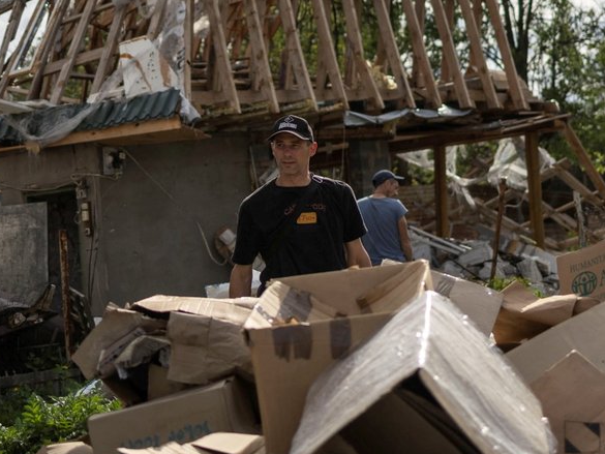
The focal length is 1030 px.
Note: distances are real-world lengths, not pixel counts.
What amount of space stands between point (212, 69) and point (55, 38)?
2102 mm

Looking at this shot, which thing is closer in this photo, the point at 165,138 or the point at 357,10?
the point at 165,138

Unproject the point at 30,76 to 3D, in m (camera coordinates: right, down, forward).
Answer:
(-3.57, -1.98, 13.57)

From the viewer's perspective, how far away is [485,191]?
2828 centimetres

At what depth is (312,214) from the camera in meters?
5.03

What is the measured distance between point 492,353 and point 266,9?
12.4 m

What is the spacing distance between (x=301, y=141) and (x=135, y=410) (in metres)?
1.72

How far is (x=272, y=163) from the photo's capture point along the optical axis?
13.5 meters

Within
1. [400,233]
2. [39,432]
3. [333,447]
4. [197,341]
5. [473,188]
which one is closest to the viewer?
[333,447]

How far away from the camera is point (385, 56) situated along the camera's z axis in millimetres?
16510

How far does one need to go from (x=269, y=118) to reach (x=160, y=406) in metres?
9.04

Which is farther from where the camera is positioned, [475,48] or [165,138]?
[475,48]

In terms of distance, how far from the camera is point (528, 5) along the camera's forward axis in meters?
28.4

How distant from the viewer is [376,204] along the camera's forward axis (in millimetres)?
8337

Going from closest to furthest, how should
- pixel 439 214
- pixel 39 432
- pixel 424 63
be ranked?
pixel 39 432 → pixel 424 63 → pixel 439 214

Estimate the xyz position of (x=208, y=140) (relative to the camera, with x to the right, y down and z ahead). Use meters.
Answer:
(-1.21, -1.12, 13.30)

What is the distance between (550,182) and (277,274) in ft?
94.7

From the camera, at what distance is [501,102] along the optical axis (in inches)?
622

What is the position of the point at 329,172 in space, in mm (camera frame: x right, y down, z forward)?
(498, -1016, 19150)

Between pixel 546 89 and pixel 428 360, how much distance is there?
27279mm

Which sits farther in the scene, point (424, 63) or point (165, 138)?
point (424, 63)

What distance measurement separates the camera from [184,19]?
12.1 meters

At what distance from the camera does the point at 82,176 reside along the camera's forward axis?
40.8 feet
